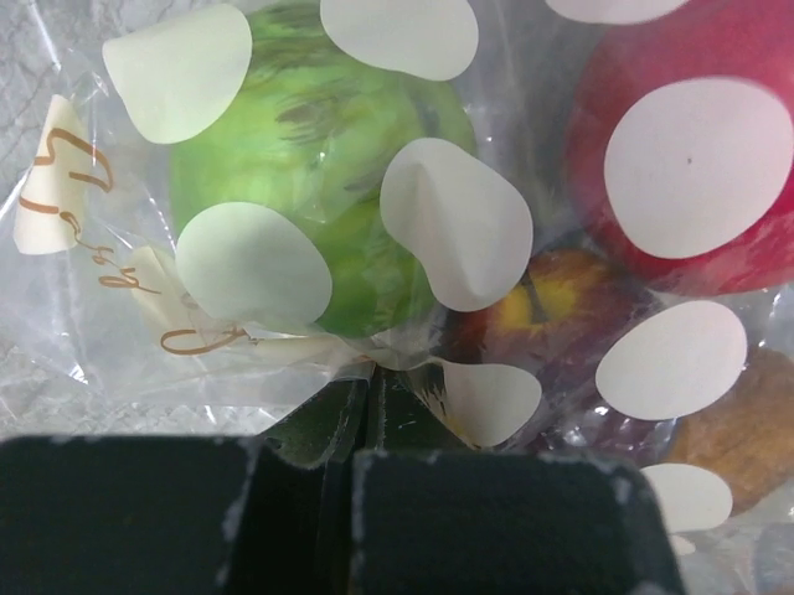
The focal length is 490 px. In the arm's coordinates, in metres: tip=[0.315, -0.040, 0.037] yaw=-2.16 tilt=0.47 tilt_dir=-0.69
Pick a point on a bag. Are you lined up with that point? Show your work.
Bag: pixel (73, 321)
Where the gripper would land: (375, 315)
Error right in the image ≈ -0.107 m
Error up in the image ≈ 0.000 m
Image right, in the arm's axes = (cos(yaw), sin(yaw)) = (cos(-2.16), sin(-2.16)) = (-0.556, -0.831)
Image up, in the arm's axes = (-sin(yaw), cos(yaw)) = (0.831, -0.556)
Move = error right × image right + error up × image up = -0.107 × (-0.556, -0.831) + 0.000 × (0.831, -0.556) = (0.059, 0.089) m
Goal = tip + move = (0.315, -0.040) + (0.059, 0.089) = (0.374, 0.049) m
Distance to move = √(0.059² + 0.089²) = 0.107 m
Lined up (within 0.02 m)? 0.107 ≥ 0.02, so no
